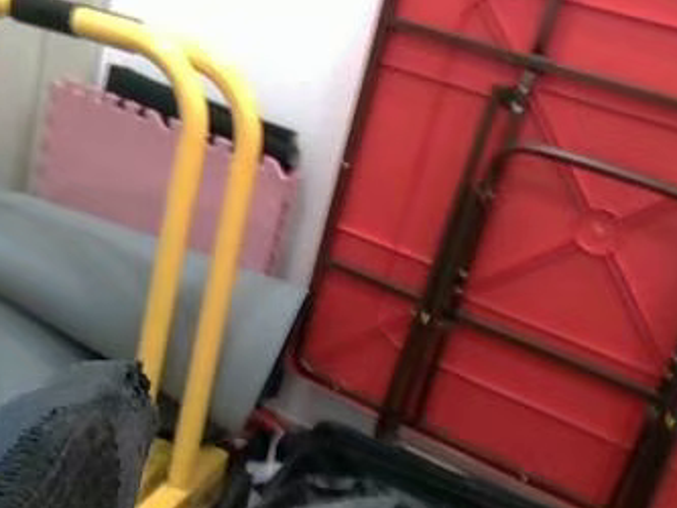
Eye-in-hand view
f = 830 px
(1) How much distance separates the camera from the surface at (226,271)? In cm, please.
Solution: The depth is 123.4 centimeters.
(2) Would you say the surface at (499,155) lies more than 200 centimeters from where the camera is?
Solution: No
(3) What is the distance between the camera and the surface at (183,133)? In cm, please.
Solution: Maybe 116.3 centimeters.
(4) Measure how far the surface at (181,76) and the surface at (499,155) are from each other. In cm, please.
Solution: They're about 47.9 centimeters apart.
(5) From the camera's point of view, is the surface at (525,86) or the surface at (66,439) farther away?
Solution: The surface at (525,86) lies farther out.
